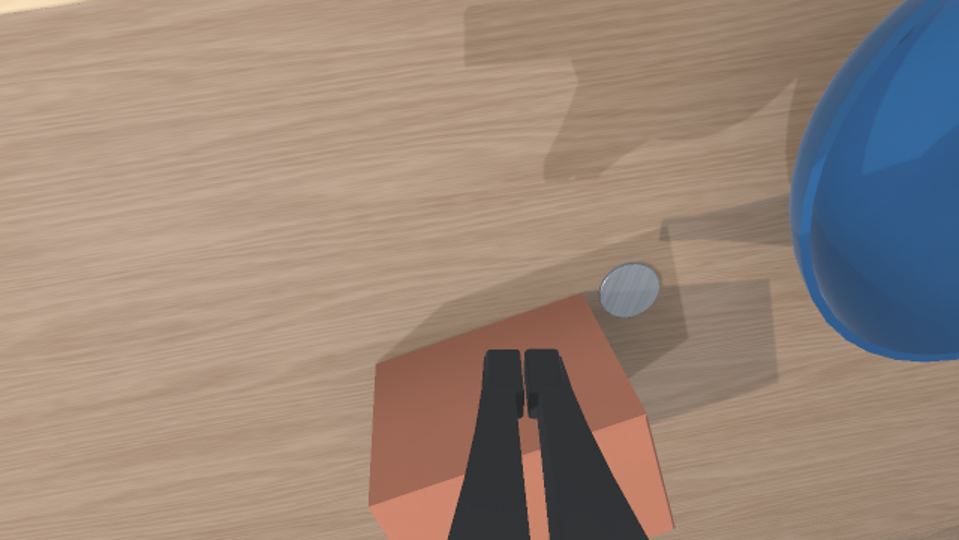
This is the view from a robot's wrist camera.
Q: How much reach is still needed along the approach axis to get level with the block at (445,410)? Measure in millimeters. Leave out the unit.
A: 27
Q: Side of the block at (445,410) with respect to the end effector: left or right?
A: left
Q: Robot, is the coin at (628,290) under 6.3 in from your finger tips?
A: Yes.
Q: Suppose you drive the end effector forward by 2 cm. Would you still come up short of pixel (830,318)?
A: Yes.
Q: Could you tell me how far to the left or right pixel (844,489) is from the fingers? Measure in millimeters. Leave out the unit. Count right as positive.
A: 171
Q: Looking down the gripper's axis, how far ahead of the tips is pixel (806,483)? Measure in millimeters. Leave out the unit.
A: 87
